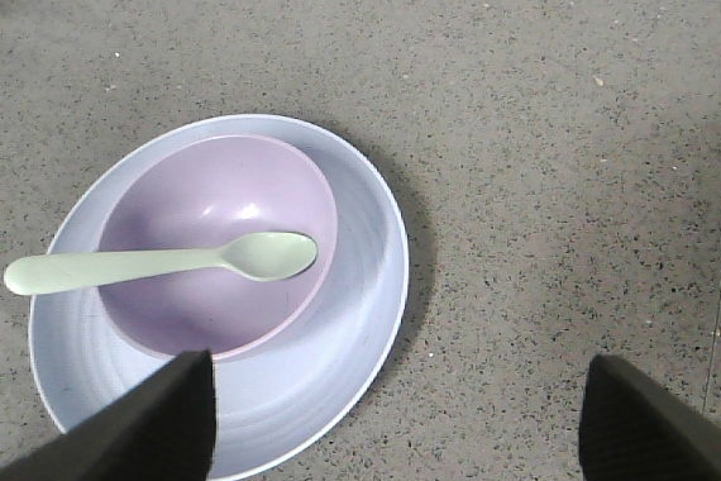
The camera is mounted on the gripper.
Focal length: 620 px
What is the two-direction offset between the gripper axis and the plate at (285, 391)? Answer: Left 6.5 cm and down 13.1 cm
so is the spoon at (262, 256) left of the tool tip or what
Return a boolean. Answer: True
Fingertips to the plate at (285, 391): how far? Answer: 24.2 cm
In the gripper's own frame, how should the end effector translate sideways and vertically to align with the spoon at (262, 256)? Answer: Left 8.4 cm and down 7.3 cm
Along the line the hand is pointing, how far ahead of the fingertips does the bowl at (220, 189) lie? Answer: 28.8 cm
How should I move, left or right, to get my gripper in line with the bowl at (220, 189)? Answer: Left
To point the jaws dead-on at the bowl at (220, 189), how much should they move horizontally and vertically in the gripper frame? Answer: Left 11.6 cm and down 4.2 cm
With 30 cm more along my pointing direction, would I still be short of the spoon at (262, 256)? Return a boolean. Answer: False
